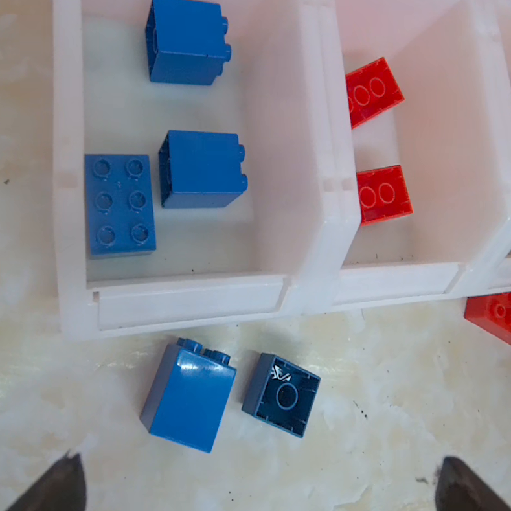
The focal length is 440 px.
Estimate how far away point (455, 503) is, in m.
0.085
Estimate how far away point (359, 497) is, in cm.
26.2
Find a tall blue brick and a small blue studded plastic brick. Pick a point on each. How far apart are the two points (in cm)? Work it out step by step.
Tall blue brick: at (197, 158), depth ~ 22.4 cm
Small blue studded plastic brick: at (283, 387), depth ~ 24.1 cm
Gap in the image plane ~ 12.5 cm
Depth gap = 24.1 - 22.4 = 1.7 cm
Distance = sqrt(gap in the image plane**2 + depth gap**2) = sqrt(12.5**2 + 1.7**2) = 12.6 cm
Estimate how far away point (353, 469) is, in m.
0.264
